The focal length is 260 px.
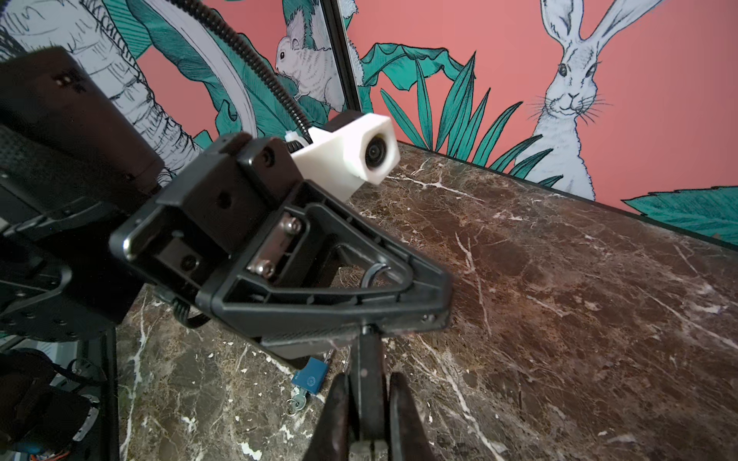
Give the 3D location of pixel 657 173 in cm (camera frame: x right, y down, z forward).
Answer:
(41.3, -8.8, 36.6)

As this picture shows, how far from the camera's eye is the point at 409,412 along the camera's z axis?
6.7 cm

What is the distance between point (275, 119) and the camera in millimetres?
660

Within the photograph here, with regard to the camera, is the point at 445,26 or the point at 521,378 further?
the point at 445,26

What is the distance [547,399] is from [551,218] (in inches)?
10.24

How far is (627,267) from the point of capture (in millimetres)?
335

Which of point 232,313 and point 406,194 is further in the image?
point 406,194

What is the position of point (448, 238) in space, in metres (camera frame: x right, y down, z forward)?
(0.138, 0.000, 0.434)

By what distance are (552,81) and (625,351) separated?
1.190 feet

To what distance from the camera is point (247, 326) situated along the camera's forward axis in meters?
0.093

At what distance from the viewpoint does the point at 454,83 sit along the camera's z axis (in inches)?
20.43

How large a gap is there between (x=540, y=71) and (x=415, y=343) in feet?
1.425

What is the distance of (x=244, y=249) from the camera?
0.103m

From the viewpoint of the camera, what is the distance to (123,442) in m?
0.333

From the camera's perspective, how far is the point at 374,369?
0.080 m

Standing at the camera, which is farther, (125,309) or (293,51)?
(293,51)

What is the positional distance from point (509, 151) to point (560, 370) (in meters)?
0.381

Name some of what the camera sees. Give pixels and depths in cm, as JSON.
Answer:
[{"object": "blue padlock", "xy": [309, 377], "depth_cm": 32.1}]
